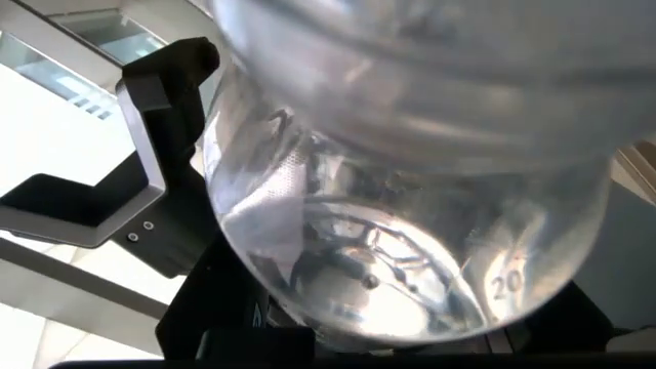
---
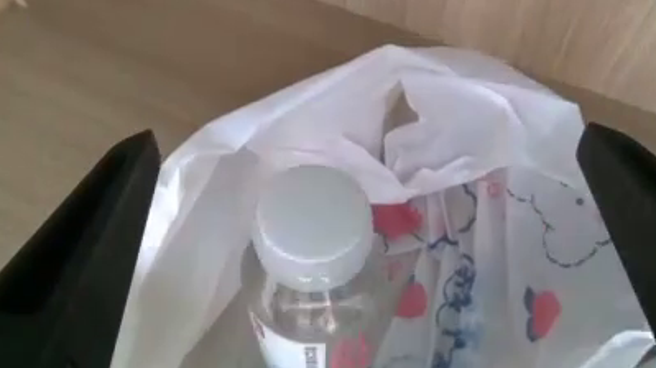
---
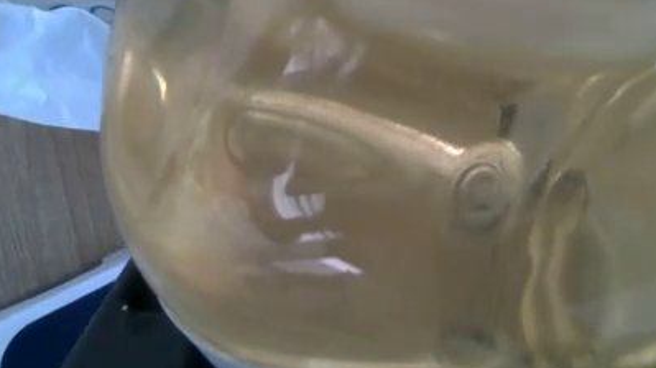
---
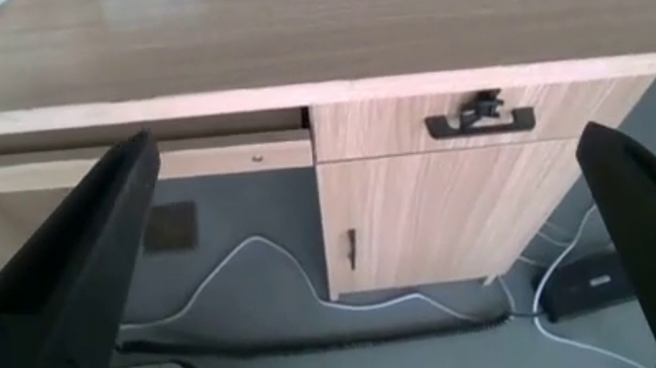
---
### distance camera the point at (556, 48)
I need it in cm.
Maybe 44.5 cm.

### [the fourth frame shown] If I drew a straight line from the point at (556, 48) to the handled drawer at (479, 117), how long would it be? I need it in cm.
Around 9.0 cm.

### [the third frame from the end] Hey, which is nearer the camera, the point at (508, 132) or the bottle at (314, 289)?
I'd say the bottle at (314, 289).

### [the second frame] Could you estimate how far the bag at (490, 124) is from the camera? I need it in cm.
I'd estimate 30.6 cm.

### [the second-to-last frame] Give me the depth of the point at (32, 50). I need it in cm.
12.4 cm.

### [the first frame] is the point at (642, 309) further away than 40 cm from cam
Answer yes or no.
yes

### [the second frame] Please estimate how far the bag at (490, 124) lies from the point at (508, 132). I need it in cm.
I'd say 1.1 cm.

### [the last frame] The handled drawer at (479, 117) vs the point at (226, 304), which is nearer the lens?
Looks like the handled drawer at (479, 117).

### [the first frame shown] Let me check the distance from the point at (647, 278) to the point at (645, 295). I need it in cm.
Just about 5.4 cm.

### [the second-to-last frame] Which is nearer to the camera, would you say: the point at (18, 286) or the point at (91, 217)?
The point at (18, 286), I think.

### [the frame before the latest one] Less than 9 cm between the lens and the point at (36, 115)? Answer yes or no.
no

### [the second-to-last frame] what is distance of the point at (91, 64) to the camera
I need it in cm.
Looks like 13.2 cm.

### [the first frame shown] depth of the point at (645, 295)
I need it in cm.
Its depth is about 94.9 cm.

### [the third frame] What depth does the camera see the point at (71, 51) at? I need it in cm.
Depth: 12.9 cm.

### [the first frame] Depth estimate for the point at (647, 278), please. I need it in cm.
About 96.7 cm.

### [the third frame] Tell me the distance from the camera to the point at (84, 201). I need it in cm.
Close to 21.3 cm.

